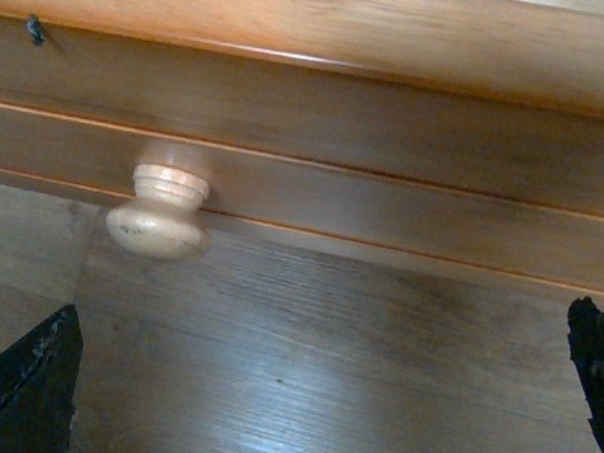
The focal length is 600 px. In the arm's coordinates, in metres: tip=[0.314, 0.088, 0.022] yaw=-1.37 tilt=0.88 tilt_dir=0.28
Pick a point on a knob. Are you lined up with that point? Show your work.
Knob: pixel (157, 213)
Where the gripper would land if lowered straight down: (322, 388)
Error right in the picture ≈ -0.034 m
Error up in the picture ≈ 0.026 m
Picture right, in the arm's axes = (cos(yaw), sin(yaw)) = (cos(-1.37), sin(-1.37)) = (0.199, -0.980)
Picture up, in the arm's axes = (-sin(yaw), cos(yaw)) = (0.980, 0.199)
Move = error right * picture right + error up * picture up = -0.034 * (0.199, -0.980) + 0.026 * (0.980, 0.199) = (0.019, 0.038) m
New position = tip + move = (0.314, 0.088) + (0.019, 0.038) = (0.333, 0.126) m
Distance to move = sqrt(0.019^2 + 0.038^2) = 0.042 m
Lined up (within 0.02 m)? 0.042 >= 0.02, so no
